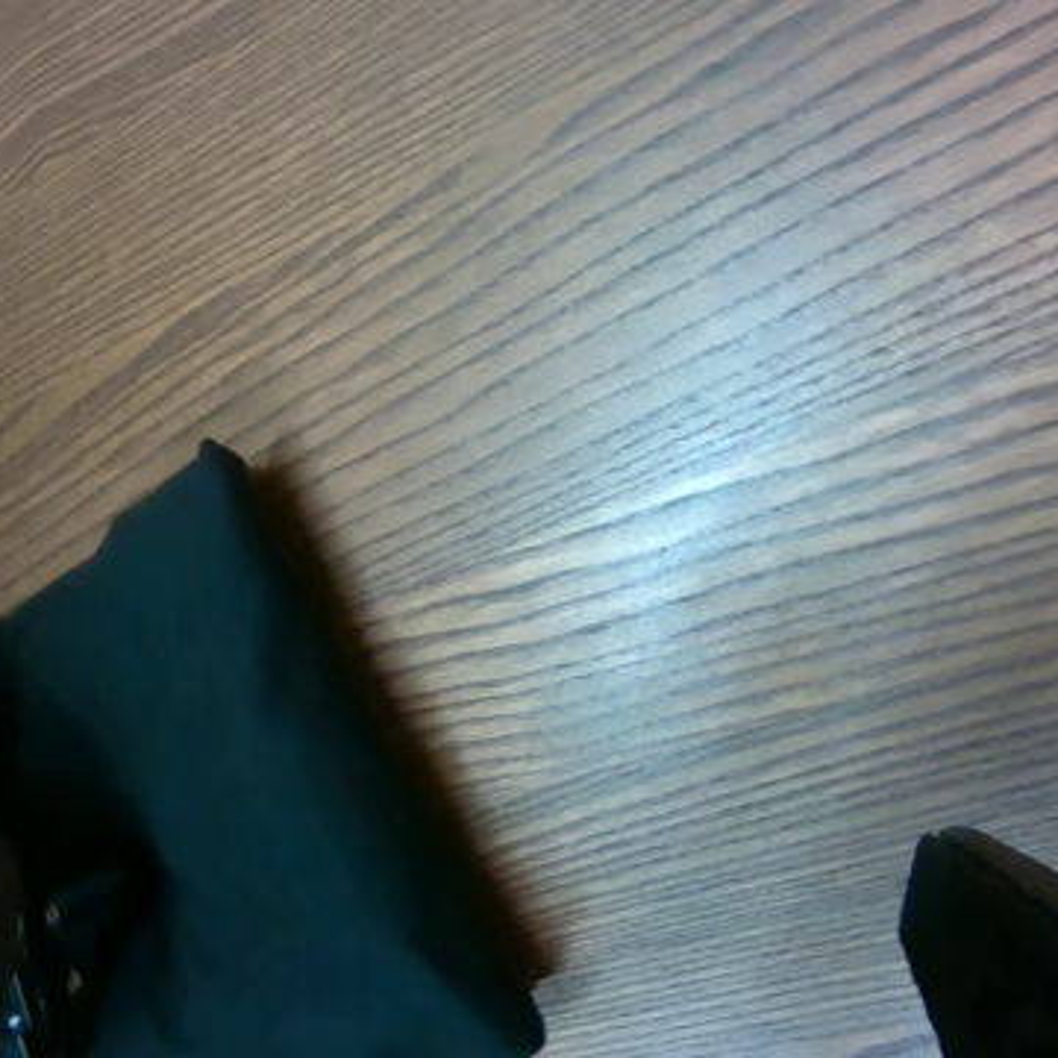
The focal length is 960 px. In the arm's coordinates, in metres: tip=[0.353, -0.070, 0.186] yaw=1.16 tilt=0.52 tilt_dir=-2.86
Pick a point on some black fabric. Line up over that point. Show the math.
Black fabric: pixel (139, 724)
Going straight down, the gripper lands at: (699, 624)
Offset right in the picture ~ -0.182 m
Offset up in the picture ~ -0.041 m
Picture right, in the arm's axes = (cos(yaw), sin(yaw)) = (cos(1.16), sin(1.16)) = (0.399, 0.917)
Picture up, in the arm's axes = (-sin(yaw), cos(yaw)) = (-0.917, 0.399)
Move = offset right * picture right + offset up * picture up = -0.182 * (0.399, 0.917) + (-0.041) * (-0.917, 0.399) = (-0.035, -0.183) m
Target = tip + move = (0.353, -0.070) + (-0.035, -0.183) = (0.318, -0.253) m
Distance to move = sqrt((-0.035)**2 + (-0.183)**2) = 0.186 m
Lined up to begin with (within 0.02 m)? 0.186 >= 0.02, so no
